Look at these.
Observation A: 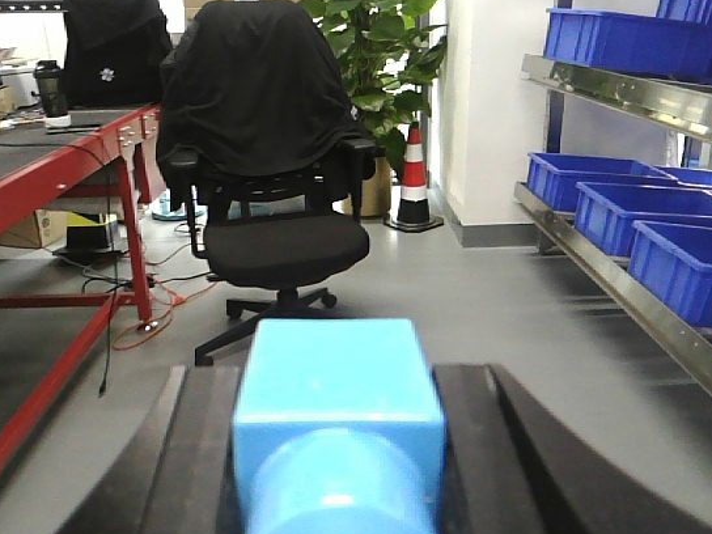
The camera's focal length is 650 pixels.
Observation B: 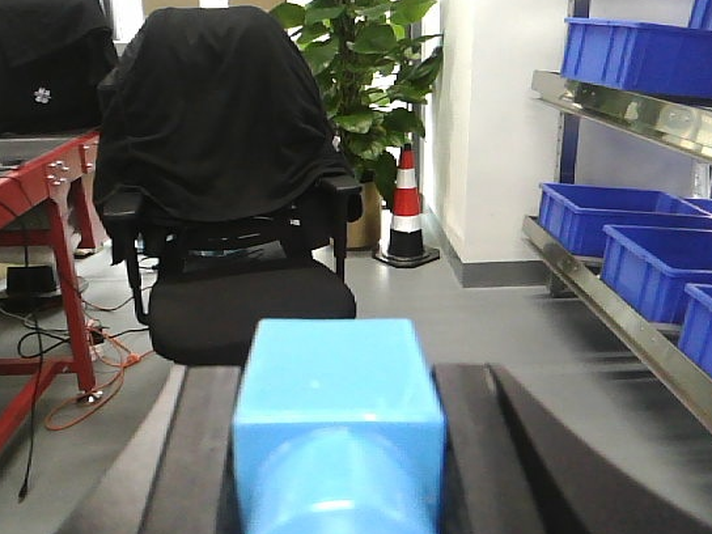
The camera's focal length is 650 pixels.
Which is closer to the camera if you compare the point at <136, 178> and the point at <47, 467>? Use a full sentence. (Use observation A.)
Depth-wise, of the point at <136, 178> and the point at <47, 467>, the nearer is the point at <47, 467>.

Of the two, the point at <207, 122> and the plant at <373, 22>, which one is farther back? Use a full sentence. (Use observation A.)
Looking at the point at <207, 122> and the plant at <373, 22>, the one further back is the plant at <373, 22>.

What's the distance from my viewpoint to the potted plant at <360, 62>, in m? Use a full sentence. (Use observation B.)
The camera sees the potted plant at <360, 62> at a depth of 2.61 meters.

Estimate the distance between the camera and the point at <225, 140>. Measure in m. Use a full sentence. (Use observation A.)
Looking through the camera, the point at <225, 140> is about 2.08 meters away.

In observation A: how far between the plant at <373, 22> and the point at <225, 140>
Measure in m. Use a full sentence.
distance from the plant at <373, 22> to the point at <225, 140> is roughly 1.14 meters

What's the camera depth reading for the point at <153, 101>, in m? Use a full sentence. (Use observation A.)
The point at <153, 101> appears at a camera distance of 2.44 meters.

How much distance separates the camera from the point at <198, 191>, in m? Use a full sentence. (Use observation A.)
The point at <198, 191> sits 2.09 meters from the camera.

